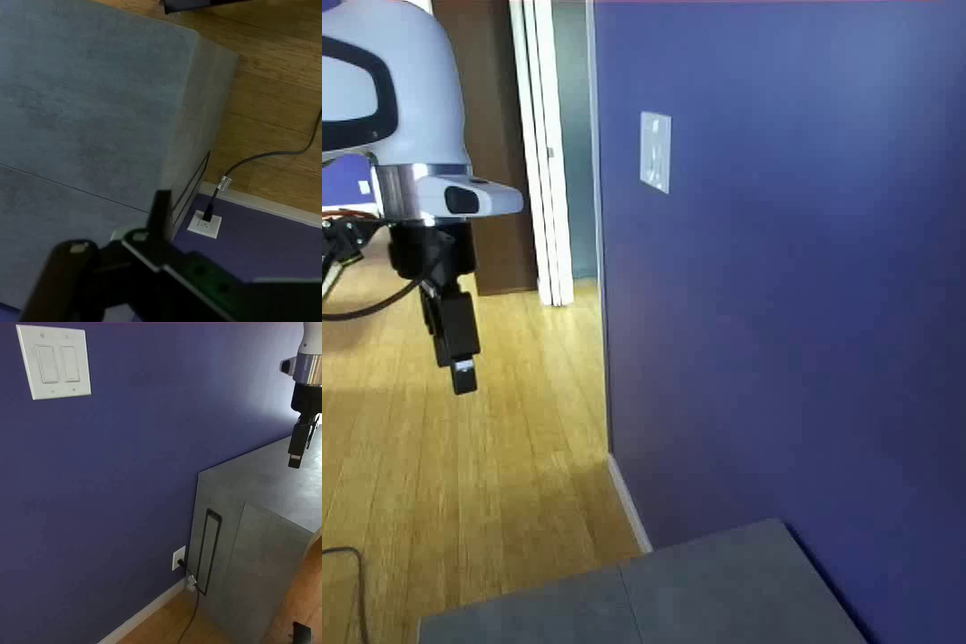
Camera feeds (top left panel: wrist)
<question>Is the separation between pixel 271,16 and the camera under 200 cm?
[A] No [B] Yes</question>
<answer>[B] Yes</answer>
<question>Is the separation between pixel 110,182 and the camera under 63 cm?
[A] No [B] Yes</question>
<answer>[B] Yes</answer>
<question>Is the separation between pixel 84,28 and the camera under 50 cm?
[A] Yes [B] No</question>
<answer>[A] Yes</answer>
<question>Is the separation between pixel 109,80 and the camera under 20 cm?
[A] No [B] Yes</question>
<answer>[A] No</answer>
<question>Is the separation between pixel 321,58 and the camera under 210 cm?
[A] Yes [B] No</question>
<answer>[A] Yes</answer>
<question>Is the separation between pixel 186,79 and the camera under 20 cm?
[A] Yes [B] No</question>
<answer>[B] No</answer>
